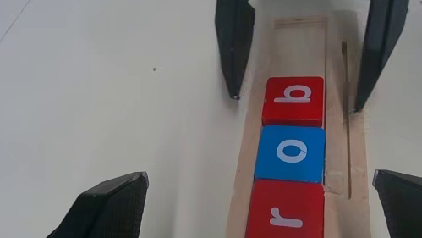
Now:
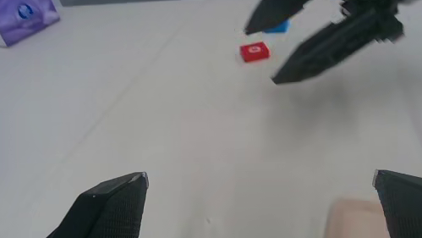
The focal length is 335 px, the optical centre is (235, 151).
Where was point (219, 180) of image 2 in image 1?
[153, 19]
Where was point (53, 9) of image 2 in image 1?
out of view
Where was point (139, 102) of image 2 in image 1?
out of view
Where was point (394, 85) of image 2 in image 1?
out of view
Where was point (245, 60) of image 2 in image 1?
out of view
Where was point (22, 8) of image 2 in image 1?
out of view
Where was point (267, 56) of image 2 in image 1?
out of view
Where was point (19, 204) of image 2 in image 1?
out of view
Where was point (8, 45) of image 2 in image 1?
out of view
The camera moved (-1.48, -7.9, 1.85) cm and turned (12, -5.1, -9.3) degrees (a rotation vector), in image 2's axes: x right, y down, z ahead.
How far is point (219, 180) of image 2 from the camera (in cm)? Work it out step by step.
Same point in image 1: (153, 19)
Lens distortion: small
Without the rotation = (153, 19) rotated by (-12, 5.1, 9.3) degrees = (203, 88)
Disparity in y = 88 - 180 = -92 px
Pixels from centre = 88 - 151 = -63 px
Depth = (focal length × move down - pixels from centre × move ahead) / disparity = (335 × (-7.9) - (-63) × 1.85) / (-92) = (-2646.5 - (-116.55)) / (-92) = -2529.95 / (-92) = 27.5 cm
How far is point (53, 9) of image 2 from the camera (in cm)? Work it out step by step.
Same point in image 1: out of view, so can't triangulate
Depth by eye ≈ 63.9 cm
